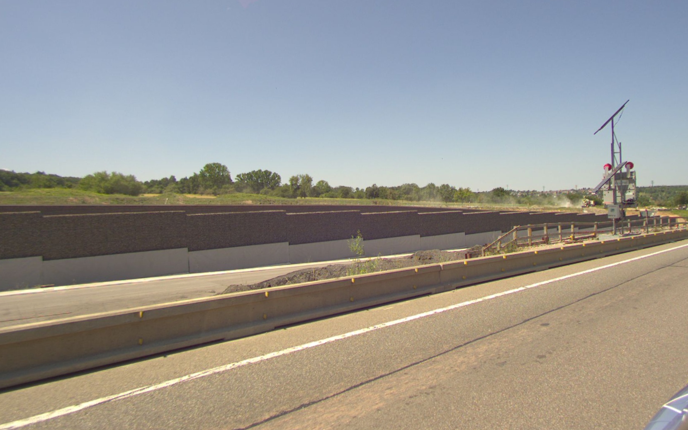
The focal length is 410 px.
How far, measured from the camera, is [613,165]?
19.6 metres

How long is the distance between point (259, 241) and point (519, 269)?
3265 centimetres

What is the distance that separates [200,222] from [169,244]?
3.14 metres

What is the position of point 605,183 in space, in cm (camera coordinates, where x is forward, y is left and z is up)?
(1830, -1166, 135)

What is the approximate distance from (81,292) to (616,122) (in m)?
29.5

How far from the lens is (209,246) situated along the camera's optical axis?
36718mm

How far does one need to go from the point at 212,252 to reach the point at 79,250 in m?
9.90

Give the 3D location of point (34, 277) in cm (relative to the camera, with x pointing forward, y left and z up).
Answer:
(2873, 2142, -416)

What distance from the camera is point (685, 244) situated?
53.0 ft

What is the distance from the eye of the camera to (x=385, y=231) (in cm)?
5044

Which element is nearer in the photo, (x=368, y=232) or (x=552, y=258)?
(x=552, y=258)

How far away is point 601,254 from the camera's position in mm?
12657

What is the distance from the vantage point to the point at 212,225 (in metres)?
36.9

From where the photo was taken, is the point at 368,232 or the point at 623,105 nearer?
the point at 623,105

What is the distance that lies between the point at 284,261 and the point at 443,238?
25.3m

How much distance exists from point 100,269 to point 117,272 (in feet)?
3.80

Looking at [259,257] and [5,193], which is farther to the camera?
[5,193]

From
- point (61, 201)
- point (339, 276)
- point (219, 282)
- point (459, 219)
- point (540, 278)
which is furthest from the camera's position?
point (61, 201)

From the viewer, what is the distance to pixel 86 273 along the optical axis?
30691 mm

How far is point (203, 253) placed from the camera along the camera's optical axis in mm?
36104

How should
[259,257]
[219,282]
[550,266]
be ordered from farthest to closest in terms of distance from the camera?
[259,257] → [219,282] → [550,266]

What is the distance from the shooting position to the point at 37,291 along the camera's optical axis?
2491 centimetres

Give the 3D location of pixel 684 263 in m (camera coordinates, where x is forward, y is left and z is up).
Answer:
(10.63, -8.80, -1.22)
